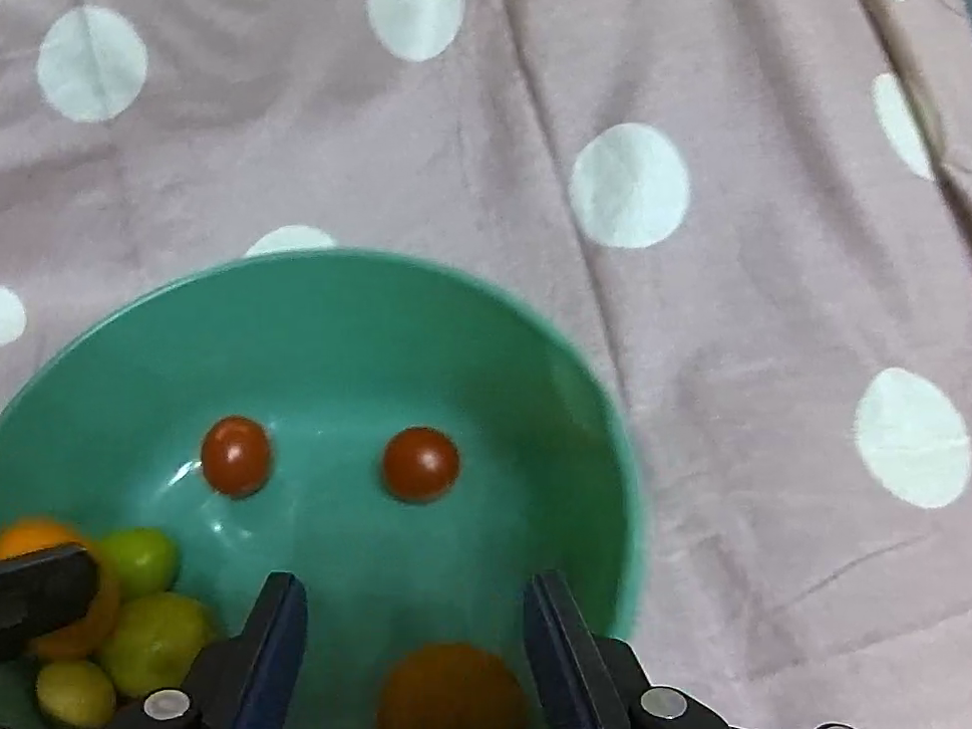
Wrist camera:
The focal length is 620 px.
> Pulling the green bowl near (336, 348) toward the side edge of the photo it's farthest from: left or right?
Right
> Which way should the green bowl near (336, 348) slide to reach the nearer side edge of the photo, left or right?
Left
